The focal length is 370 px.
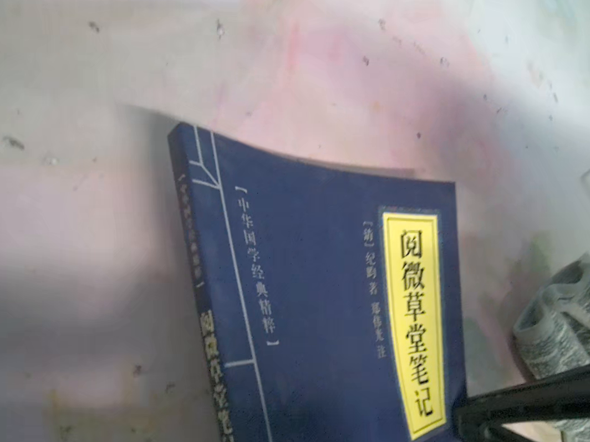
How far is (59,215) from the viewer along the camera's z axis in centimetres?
11.4

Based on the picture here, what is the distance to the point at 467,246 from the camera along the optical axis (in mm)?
207

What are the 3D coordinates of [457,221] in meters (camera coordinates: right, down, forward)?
(0.092, 0.001, 0.205)

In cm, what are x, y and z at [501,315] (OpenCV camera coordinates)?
(12.3, 5.3, 20.6)

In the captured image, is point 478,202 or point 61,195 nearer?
point 61,195

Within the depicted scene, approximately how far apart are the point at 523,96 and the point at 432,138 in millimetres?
143

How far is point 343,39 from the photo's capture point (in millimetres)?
200

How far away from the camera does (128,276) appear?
0.384 ft

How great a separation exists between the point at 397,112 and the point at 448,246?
2.88 inches

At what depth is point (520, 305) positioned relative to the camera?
0.726ft

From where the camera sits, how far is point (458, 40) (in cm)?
26.5

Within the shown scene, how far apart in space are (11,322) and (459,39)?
0.286 metres

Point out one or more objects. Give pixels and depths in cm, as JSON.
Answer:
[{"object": "cover", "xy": [331, 330], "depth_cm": 13.3}, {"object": "rolled grey cloth", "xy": [582, 320], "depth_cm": 20.5}]

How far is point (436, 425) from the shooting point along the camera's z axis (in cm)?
15.2

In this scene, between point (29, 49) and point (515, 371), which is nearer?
point (29, 49)

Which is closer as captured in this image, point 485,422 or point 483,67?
point 485,422

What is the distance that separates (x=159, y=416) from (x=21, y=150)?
80mm

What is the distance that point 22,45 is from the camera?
0.409 feet
